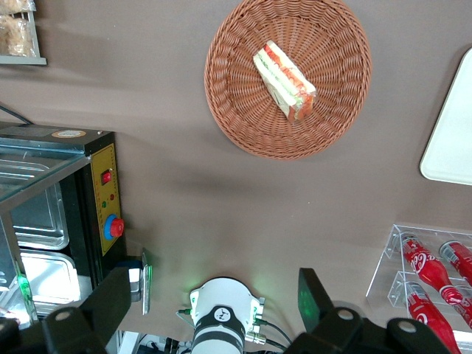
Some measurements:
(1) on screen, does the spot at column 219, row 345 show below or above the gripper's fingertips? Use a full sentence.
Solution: The spot at column 219, row 345 appears below the gripper's fingertips in the photo.
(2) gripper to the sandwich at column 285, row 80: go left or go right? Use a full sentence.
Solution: In the photo, the sandwich at column 285, row 80 is found to the right of the gripper.
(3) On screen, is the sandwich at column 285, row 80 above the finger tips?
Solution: Yep.
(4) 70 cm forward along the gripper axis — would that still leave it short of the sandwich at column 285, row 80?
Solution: nope
